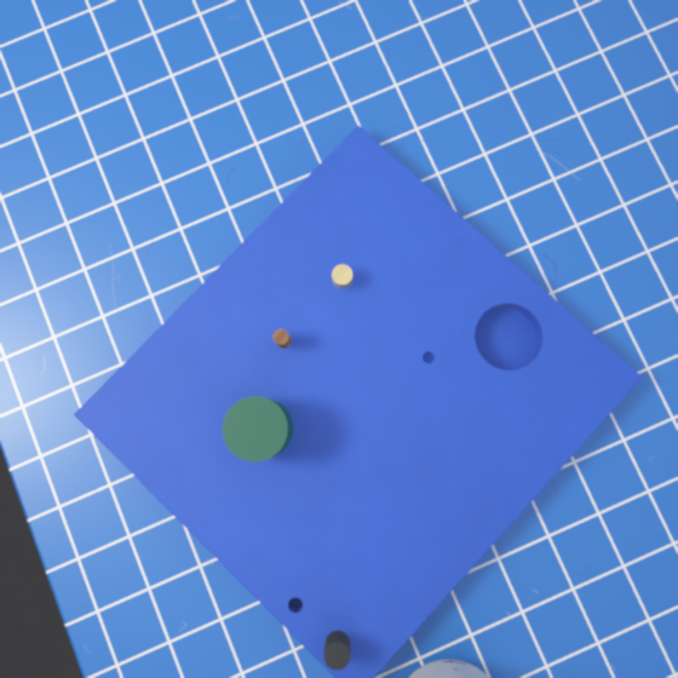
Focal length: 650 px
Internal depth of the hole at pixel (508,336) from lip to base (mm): 12
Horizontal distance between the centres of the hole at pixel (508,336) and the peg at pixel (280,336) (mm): 110
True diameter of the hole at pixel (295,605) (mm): 7
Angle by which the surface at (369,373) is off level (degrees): 0
